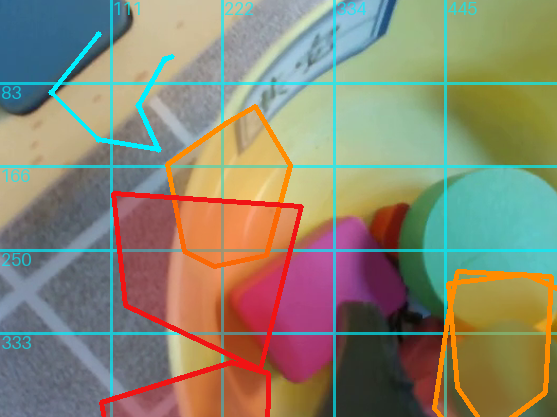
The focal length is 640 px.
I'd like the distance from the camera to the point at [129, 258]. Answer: About 14.7 cm from the camera.
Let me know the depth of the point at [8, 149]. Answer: It's 14.2 cm away.
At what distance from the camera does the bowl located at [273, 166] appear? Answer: It's about 15.2 cm away.
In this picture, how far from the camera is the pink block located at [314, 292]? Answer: Estimated at 14.4 cm.
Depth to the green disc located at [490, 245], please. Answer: I'd estimate 13.8 cm.
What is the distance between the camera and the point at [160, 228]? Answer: I'd estimate 14.9 cm.
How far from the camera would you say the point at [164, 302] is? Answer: Its depth is about 14.9 cm.
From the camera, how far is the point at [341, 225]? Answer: I'd estimate 14.7 cm.
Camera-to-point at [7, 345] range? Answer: Looks like 14.0 cm.
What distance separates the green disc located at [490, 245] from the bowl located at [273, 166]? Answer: I get 5.1 cm.
